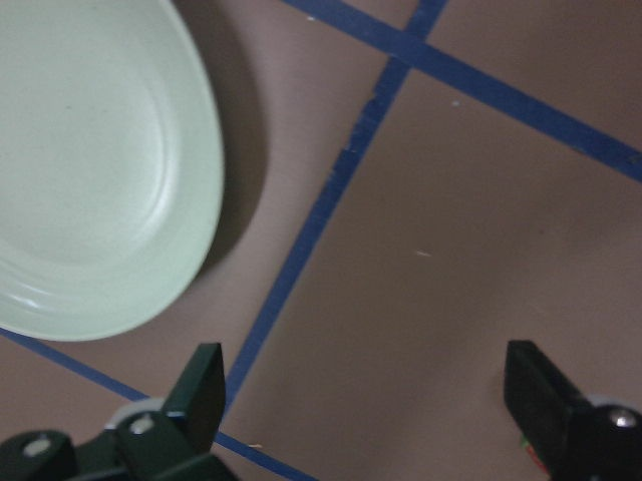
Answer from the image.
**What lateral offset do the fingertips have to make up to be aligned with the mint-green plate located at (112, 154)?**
My estimate is 10.9 cm to the left.

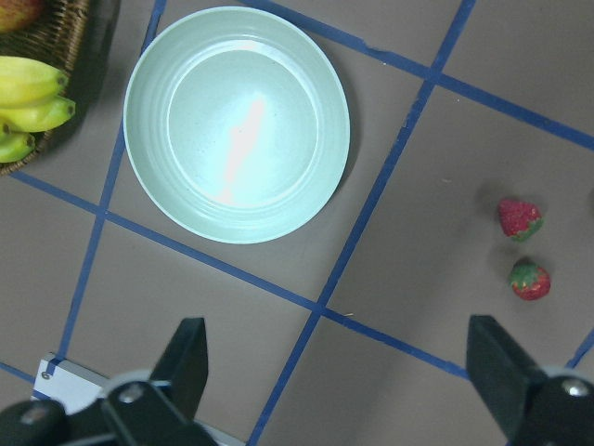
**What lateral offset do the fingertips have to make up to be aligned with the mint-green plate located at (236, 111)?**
My estimate is 7.7 cm to the left.

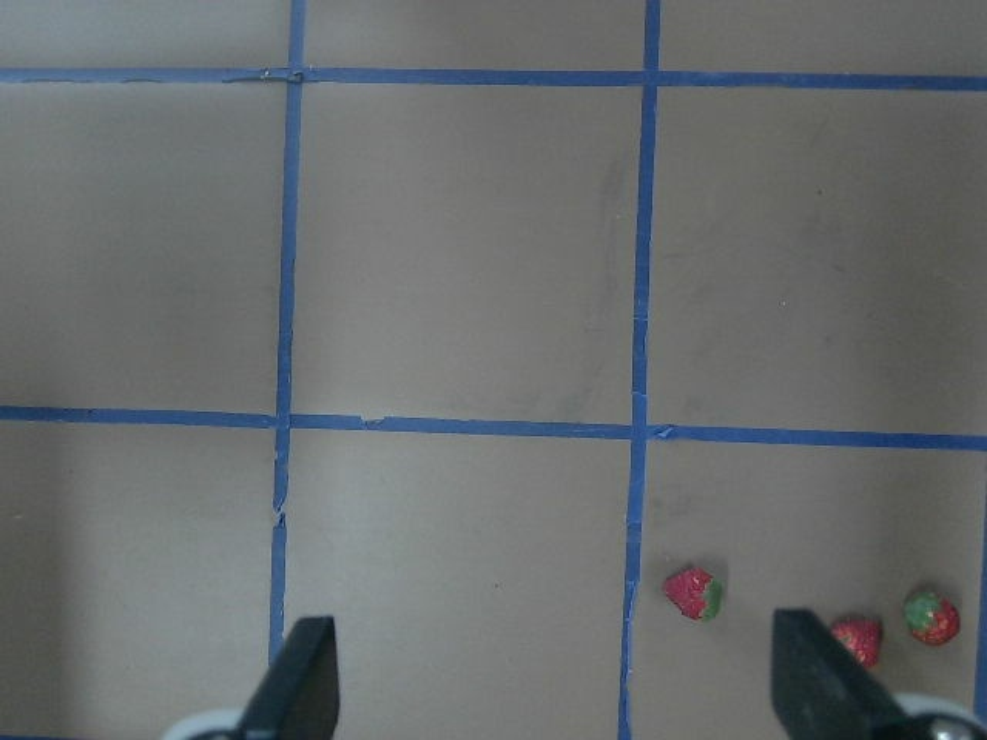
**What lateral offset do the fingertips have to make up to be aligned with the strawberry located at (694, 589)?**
My estimate is 11.2 cm to the right.

